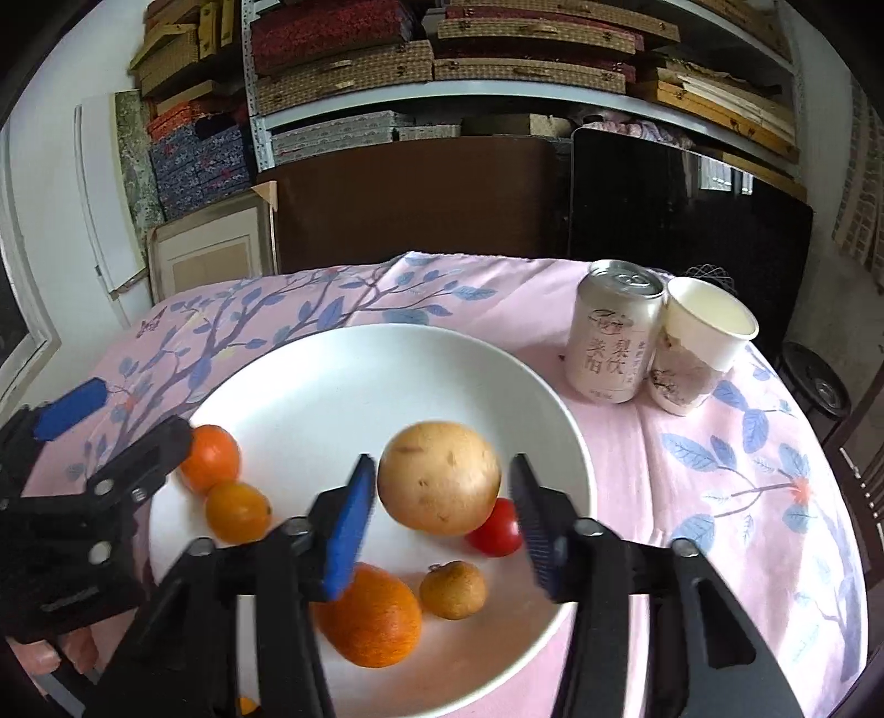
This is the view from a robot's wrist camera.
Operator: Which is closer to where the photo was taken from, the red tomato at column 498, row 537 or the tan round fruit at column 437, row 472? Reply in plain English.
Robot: Of the red tomato at column 498, row 537 and the tan round fruit at column 437, row 472, the lower depth value goes to the tan round fruit.
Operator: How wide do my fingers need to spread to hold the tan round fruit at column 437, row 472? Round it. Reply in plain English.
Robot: The estimated width of the tan round fruit at column 437, row 472 is 0.04 m.
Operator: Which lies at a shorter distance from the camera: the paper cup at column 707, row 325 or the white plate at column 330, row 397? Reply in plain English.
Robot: The paper cup at column 707, row 325 and the white plate at column 330, row 397 differ in depth, and the closer of them is the paper cup.
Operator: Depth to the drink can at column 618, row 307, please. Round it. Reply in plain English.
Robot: In this image, the depth of the drink can at column 618, row 307 is roughly 0.18 m.
